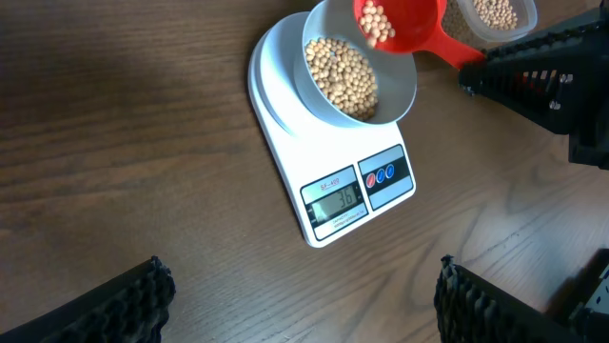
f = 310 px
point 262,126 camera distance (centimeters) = 29.6
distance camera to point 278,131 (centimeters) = 29.1
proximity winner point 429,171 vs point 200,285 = point 200,285
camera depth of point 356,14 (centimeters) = 23.8
